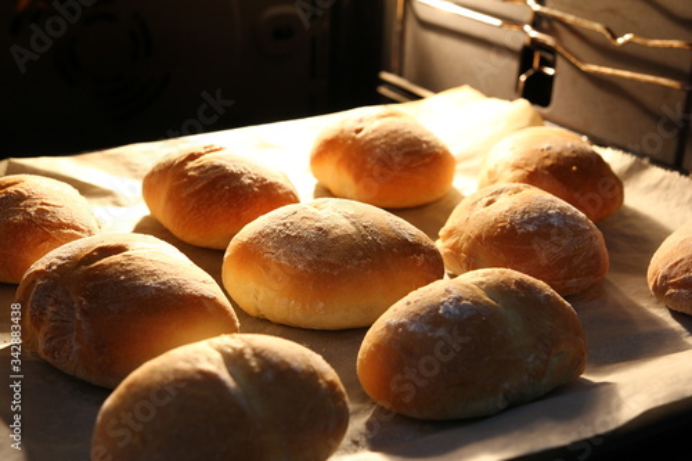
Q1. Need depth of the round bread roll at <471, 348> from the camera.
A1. 54.2 centimeters.

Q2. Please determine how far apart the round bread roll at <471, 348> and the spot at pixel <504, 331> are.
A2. 1.7 centimeters.

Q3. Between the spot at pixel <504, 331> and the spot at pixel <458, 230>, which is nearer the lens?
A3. The spot at pixel <504, 331>.

